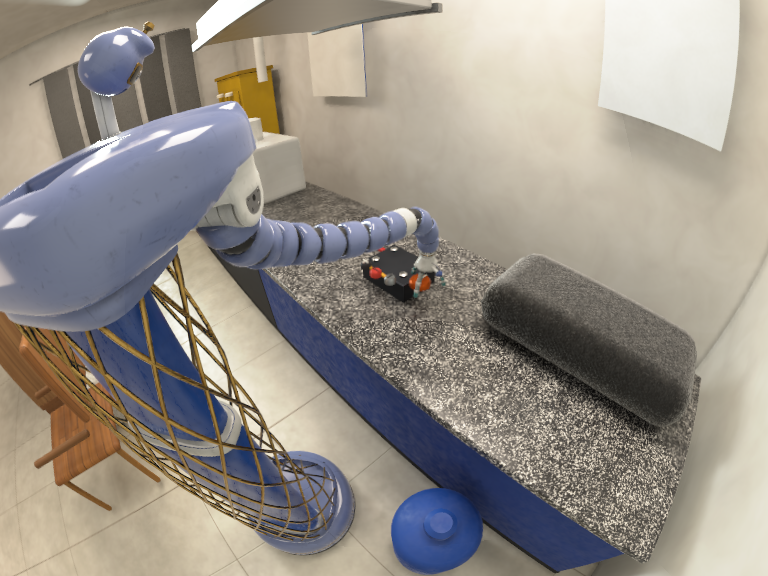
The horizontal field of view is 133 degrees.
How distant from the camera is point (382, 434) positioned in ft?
5.862

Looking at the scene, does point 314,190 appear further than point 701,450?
Yes

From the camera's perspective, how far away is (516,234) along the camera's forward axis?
2.225 meters

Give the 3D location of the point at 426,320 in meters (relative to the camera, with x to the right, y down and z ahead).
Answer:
(0.178, 0.136, 1.375)

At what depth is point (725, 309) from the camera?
118.7cm

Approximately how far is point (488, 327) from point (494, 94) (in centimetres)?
152.3

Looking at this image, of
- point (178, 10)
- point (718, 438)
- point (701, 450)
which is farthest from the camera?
point (178, 10)

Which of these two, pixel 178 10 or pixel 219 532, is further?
pixel 178 10

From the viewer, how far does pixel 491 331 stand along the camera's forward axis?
4.281ft

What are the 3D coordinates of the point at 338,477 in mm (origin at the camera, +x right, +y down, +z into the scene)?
(-228, 948, 1457)

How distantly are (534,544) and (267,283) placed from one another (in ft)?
7.089

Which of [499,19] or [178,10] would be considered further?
[178,10]

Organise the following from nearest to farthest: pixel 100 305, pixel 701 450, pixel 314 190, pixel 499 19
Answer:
pixel 100 305 < pixel 701 450 < pixel 499 19 < pixel 314 190

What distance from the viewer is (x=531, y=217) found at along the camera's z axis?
2.066 meters

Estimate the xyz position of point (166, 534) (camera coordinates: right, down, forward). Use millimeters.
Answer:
(-1256, 1424, 1234)

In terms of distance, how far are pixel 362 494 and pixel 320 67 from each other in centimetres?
350.4

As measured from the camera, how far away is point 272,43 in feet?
10.571

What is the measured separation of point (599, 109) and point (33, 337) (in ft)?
7.596

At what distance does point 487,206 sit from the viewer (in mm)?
2306

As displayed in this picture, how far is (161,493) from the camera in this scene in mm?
1436

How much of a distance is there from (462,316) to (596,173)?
1.214 metres

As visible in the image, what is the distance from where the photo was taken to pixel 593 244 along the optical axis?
1.790 metres

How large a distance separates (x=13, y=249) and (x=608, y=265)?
2.399 meters
